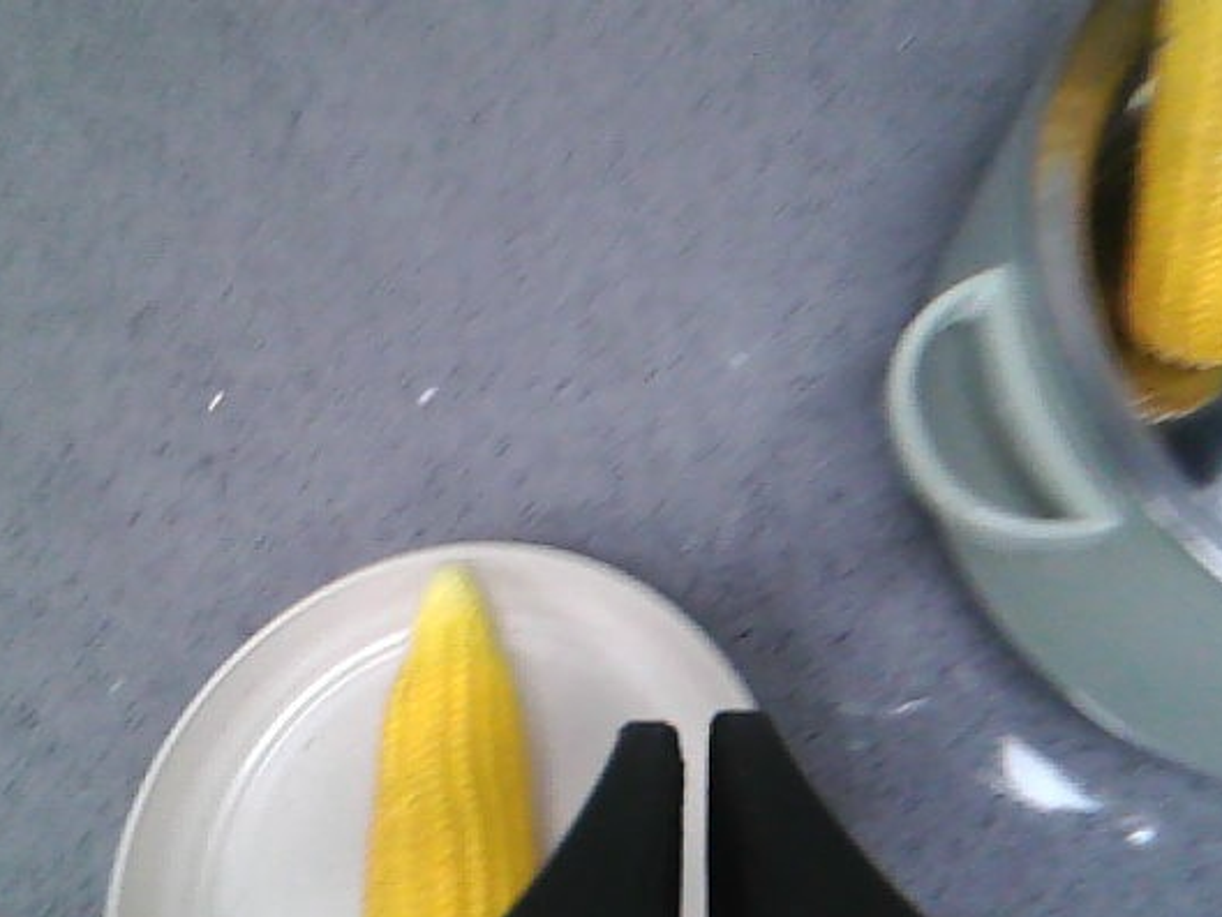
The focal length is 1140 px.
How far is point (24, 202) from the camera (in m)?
0.426
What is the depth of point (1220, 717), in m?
0.291
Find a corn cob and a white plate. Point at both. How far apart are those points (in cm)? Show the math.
Corn cob: at (451, 853), depth: about 30.3 cm
White plate: at (236, 883), depth: about 33.2 cm
Offset in the image plane: about 7.0 cm
Depth offset = 33.2 - 30.3 = 2.9 cm
Straight-line distance = sqrt(offset in the image plane^2 + depth offset^2) = sqrt(7.0^2 + 2.9^2) = 7.6 cm
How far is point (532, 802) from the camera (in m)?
0.345
